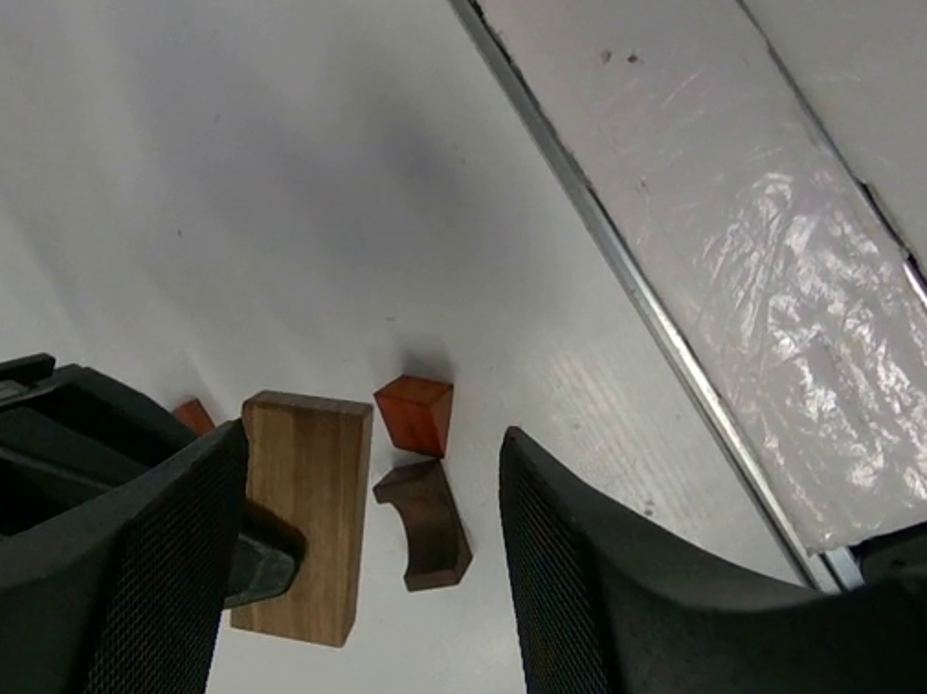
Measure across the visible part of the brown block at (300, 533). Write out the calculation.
Physical size ≈ 6.0 cm
Endpoints: (295, 638), (308, 397)
Apparent size = √((308 - 295)² + (638 - 397)²) = 241 px
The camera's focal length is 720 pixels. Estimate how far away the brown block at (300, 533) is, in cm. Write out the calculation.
Depth = focal length × physical size / apparent size = 720 × 6.0 / 241 = 17.9 cm
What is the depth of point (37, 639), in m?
0.065
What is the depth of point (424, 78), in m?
0.348
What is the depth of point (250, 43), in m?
0.376
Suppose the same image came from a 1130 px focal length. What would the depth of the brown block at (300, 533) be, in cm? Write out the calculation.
Depth = focal length × physical size / apparent size = 1130 × 6.0 / 241 = 28.1 cm
